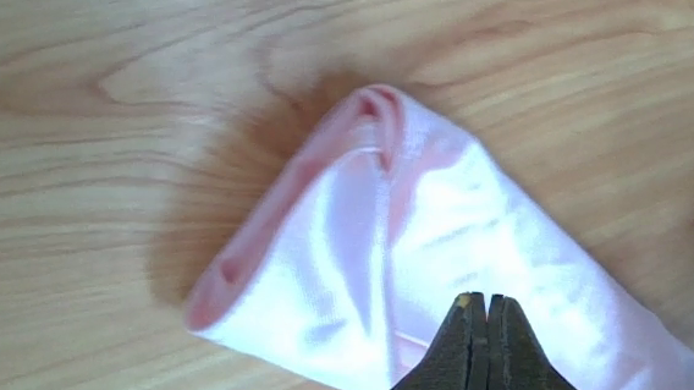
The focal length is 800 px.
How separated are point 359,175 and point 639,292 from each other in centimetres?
16.2

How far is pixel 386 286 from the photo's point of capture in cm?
23.5

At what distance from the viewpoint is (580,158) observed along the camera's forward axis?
0.279m

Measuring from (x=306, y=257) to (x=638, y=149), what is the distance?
0.147 m

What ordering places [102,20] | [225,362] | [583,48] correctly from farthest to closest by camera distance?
[583,48] → [225,362] → [102,20]

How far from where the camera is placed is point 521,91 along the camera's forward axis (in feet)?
0.842

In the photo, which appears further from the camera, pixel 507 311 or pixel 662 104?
pixel 662 104

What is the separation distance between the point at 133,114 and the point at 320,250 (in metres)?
0.058

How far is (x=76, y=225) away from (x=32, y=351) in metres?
0.034

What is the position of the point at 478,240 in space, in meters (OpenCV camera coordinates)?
(0.043, 0.015, 0.254)

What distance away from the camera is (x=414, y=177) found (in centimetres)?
23.3

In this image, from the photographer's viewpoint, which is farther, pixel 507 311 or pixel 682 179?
pixel 682 179

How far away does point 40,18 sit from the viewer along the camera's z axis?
0.616 ft

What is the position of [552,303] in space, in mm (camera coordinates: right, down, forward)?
(75, 39, 278)

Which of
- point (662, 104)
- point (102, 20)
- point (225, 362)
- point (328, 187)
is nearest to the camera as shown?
point (102, 20)

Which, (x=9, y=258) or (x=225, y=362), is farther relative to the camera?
(x=225, y=362)

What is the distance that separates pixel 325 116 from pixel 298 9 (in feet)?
0.099

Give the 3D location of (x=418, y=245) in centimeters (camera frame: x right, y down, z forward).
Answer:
(2.3, 1.5, 24.4)

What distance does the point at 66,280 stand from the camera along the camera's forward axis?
208 mm

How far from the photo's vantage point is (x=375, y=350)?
237 mm

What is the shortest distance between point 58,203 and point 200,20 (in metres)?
0.055

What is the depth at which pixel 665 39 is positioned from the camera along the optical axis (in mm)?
281

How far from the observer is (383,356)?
23.9 centimetres
